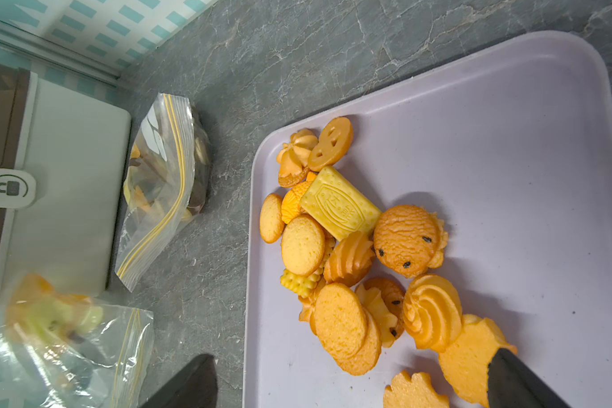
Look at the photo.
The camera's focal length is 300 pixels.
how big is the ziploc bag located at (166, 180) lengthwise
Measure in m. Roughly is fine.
close to 0.14 m

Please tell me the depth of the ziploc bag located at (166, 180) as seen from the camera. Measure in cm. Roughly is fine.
About 31 cm.

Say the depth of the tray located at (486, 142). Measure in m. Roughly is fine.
I'd say 0.18 m.

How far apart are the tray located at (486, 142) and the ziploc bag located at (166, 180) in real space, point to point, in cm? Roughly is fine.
My estimate is 30 cm.

